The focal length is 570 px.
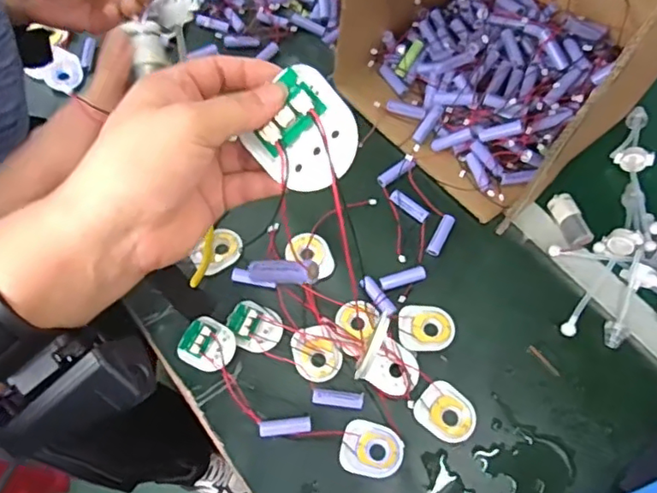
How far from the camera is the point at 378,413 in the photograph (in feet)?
1.879

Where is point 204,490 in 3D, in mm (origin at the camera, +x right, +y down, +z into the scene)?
(-263, 521, 1223)

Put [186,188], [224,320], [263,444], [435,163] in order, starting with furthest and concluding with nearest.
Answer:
[435,163]
[224,320]
[263,444]
[186,188]

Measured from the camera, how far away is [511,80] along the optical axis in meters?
0.694

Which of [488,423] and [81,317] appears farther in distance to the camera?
[488,423]

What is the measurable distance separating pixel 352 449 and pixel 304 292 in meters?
0.170

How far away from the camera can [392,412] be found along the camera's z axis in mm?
576

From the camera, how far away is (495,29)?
0.706 metres

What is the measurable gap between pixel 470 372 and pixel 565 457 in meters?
0.120

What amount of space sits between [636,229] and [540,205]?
10.8cm

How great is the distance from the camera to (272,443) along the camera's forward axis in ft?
1.854

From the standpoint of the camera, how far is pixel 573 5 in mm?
709

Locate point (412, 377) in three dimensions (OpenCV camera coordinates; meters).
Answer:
(0.086, 0.133, 0.585)

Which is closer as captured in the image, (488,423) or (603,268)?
(488,423)

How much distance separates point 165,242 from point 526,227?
0.526 m

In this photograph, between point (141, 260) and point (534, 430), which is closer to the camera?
point (141, 260)

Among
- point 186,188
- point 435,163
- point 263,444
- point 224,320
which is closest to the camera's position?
point 186,188

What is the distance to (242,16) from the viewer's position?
2.737 feet

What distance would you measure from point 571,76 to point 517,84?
0.064m

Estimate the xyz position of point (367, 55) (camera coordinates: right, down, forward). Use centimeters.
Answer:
(5.0, -24.4, 73.2)

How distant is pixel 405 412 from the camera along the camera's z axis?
1.891 ft

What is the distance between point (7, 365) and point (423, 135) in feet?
1.843

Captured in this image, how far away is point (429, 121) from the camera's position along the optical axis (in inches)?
27.99
